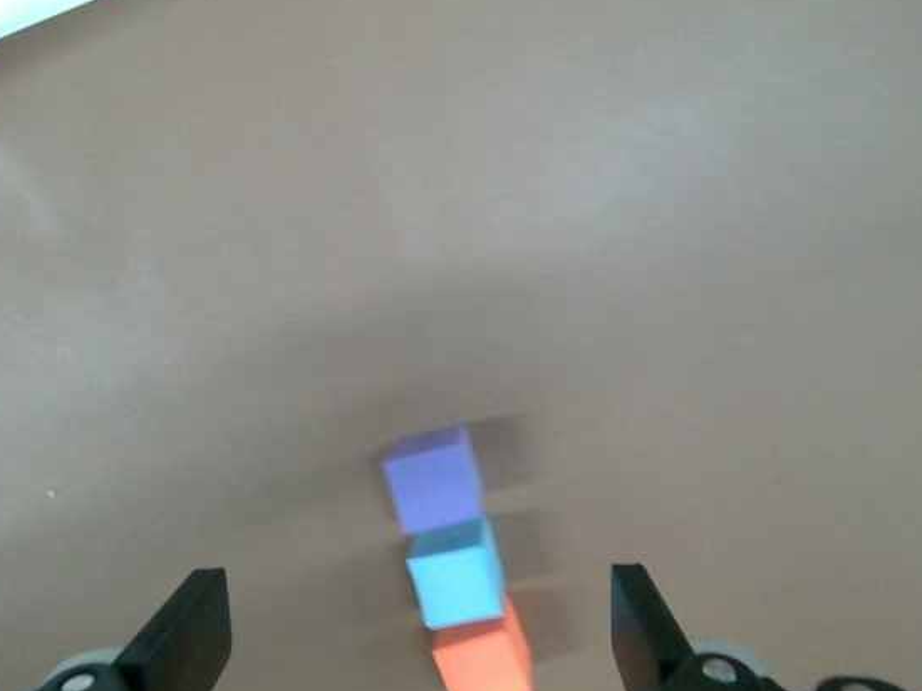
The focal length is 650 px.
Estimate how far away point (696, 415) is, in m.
0.533
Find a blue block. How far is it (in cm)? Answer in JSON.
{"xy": [456, 572], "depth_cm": 31.4}
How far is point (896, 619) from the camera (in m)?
0.548
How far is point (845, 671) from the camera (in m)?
0.559
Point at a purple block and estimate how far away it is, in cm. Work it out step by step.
Position in the image: (429, 478)
Edges: (390, 491), (479, 468)
Size in the image = √((479 − 390)² + (491 − 468)²) = 92 px
Real size ≈ 7.1 cm
Distance = focal length × real size ÷ size in the image = 650 × 7.1 ÷ 92 = 50.2 cm
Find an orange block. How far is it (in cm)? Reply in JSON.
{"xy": [485, 670], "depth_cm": 51.4}
